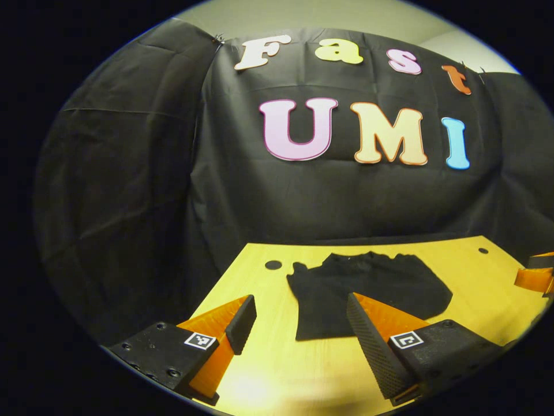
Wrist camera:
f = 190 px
(1) From where the camera sits, does the spot at pixel (216, 331) lie nearer than the spot at pixel (407, 201)?
Solution: yes
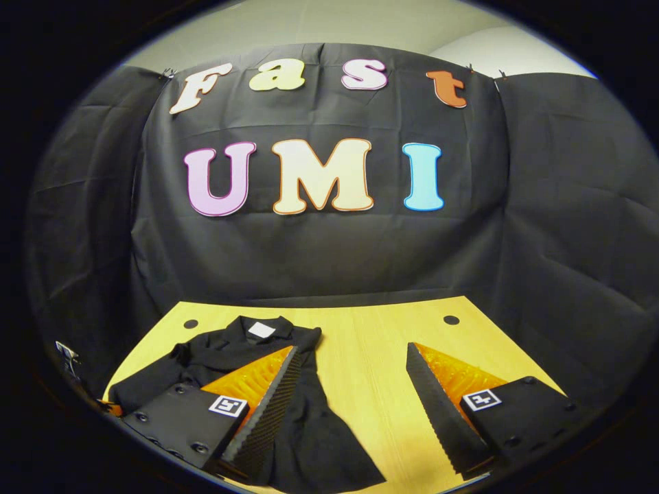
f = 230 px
(2) From where the camera sits, does the desk located at (366, 357) lie nearer than the spot at pixel (363, 276)?
Solution: yes
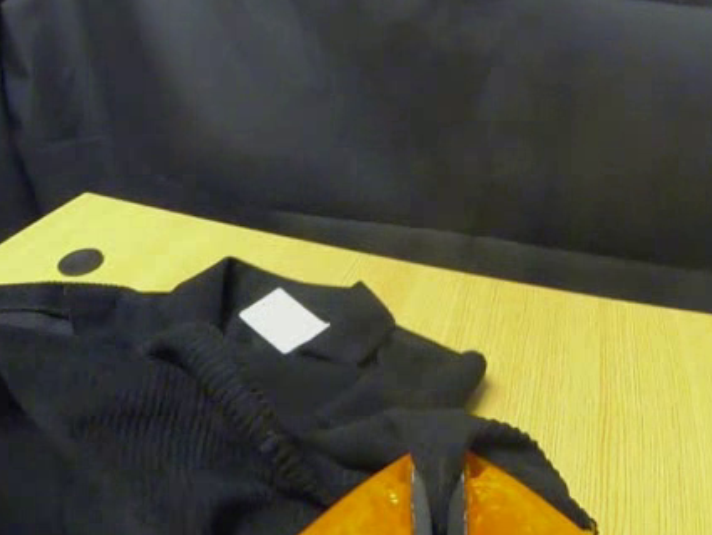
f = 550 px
(3) From where the camera sits, does the spot at pixel (531, 391) lie nearer than the spot at pixel (659, 175)?
Solution: yes
